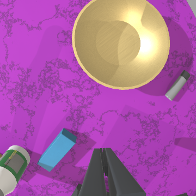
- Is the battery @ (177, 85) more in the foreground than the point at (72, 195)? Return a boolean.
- True
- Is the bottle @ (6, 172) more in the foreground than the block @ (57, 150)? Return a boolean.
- True
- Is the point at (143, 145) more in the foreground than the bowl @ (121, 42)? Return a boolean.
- False
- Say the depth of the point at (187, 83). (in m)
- Approx. 0.232 meters.
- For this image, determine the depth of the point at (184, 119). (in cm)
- Approx. 24.6 centimeters.
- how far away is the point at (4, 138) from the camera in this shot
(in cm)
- Approx. 24.2 centimeters.
